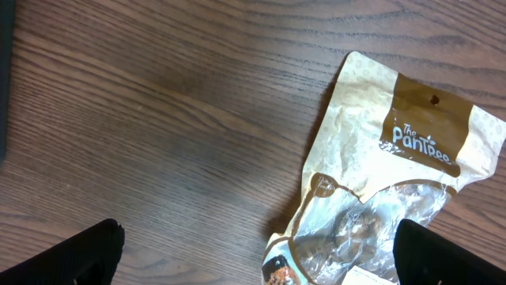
- After a vertical flip (top swapped with bottom), which half of the image would the brown header be in, right or left? Answer in JSON.
- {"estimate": "right"}
- Which of the gripper's sides, right or left, faces away from the beige snack pouch from the wrist camera's view? Answer in JSON.
- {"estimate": "left"}
- To drag the brown header toward the centre of the photo, which way should it be pulled, right or left? Answer in JSON.
- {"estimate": "left"}
